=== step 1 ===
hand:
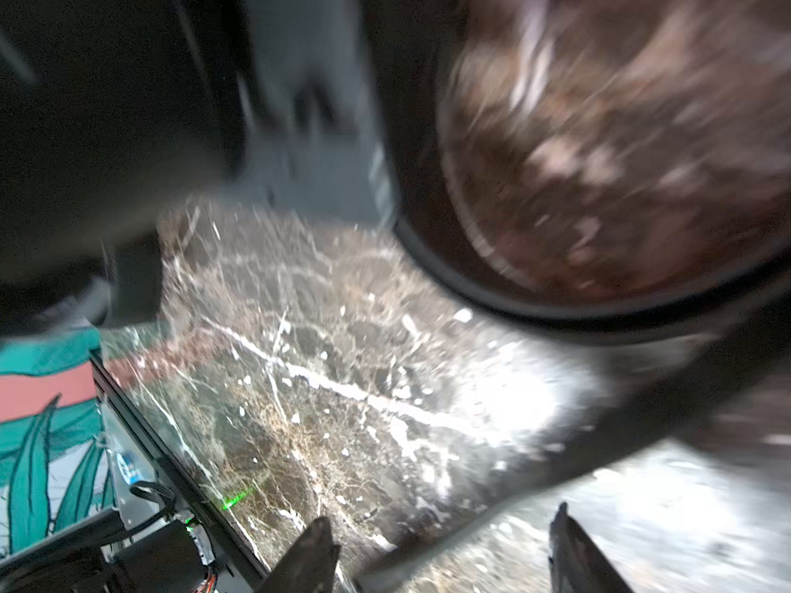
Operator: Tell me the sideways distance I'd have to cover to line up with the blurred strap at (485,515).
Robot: 0.019 m to the right, more or less.
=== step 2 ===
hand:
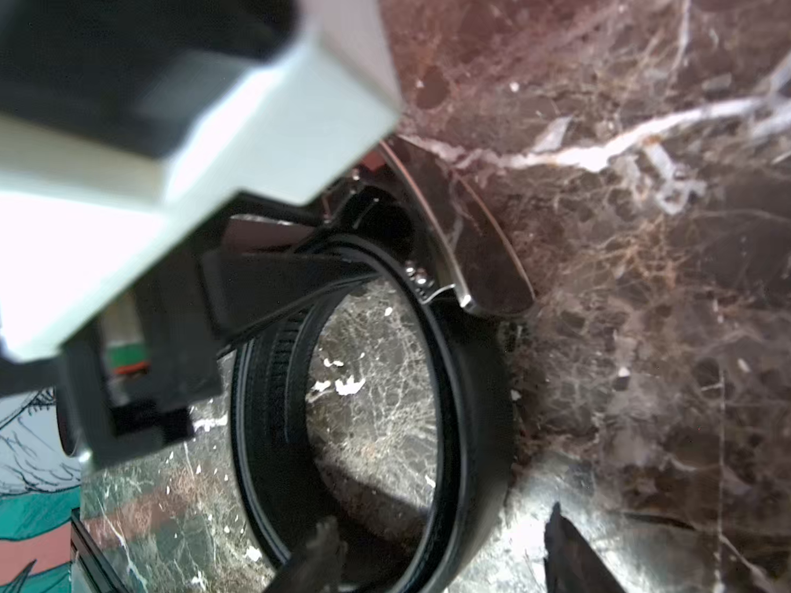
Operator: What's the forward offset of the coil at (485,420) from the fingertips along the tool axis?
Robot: Estimated 0.026 m.
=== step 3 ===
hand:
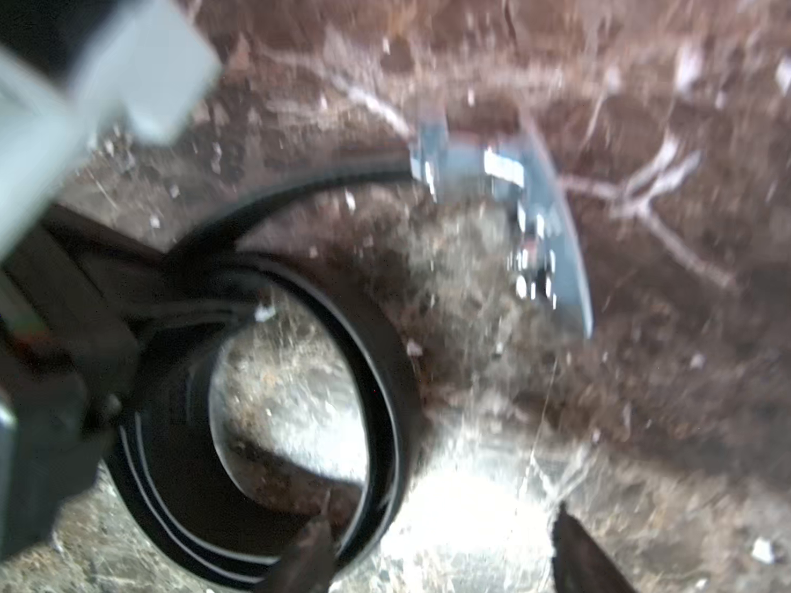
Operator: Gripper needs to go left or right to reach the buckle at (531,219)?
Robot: It's right for the buckle at (531,219).
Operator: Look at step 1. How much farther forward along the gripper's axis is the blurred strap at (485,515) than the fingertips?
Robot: Around 0.044 m to go.
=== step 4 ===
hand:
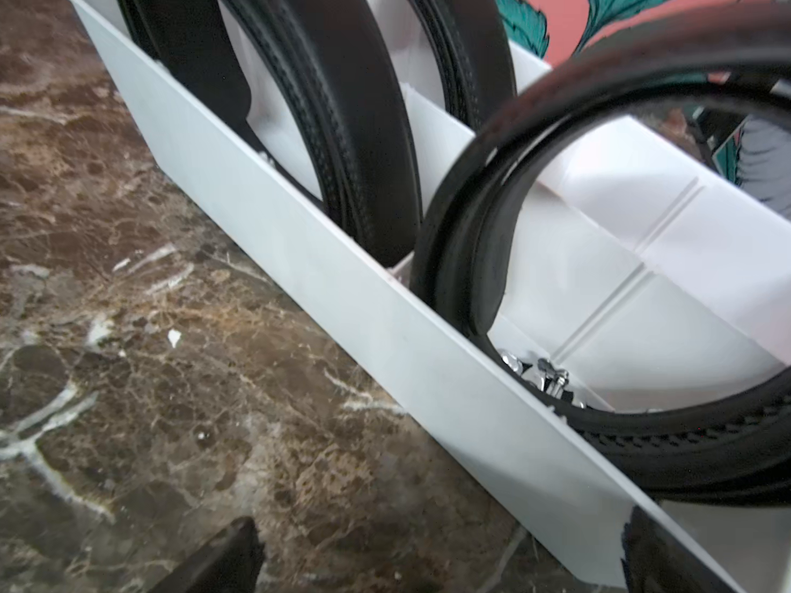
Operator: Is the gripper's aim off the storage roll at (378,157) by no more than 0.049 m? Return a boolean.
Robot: False
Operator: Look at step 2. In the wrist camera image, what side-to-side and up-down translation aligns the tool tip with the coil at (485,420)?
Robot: Approximately 0.014 m to the right and 0.013 m up.
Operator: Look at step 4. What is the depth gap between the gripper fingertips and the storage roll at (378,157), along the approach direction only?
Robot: Approx. 0.079 m.
